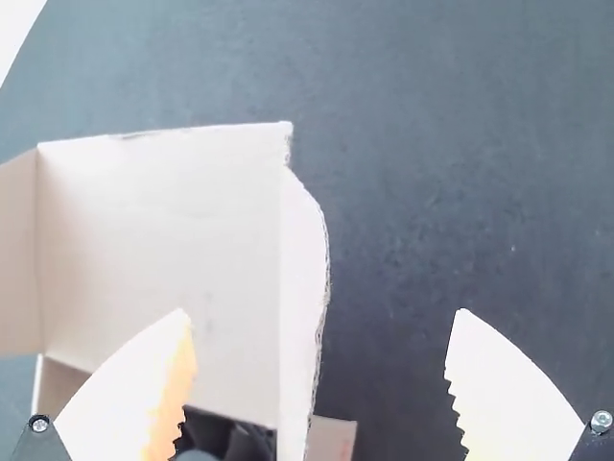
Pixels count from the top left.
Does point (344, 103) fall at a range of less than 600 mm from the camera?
yep
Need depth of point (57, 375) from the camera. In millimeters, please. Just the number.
281
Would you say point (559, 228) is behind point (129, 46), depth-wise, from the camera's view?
nope
